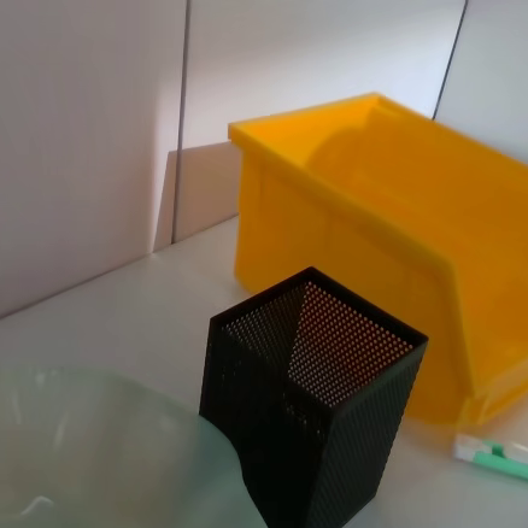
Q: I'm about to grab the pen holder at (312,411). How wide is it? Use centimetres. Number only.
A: 9.6
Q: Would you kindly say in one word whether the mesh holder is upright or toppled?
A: Upright
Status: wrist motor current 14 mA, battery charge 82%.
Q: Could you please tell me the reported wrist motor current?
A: 14 mA
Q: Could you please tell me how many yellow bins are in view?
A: One yellow bin
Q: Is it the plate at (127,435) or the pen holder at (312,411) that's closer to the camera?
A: pen holder
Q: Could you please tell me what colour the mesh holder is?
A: Black
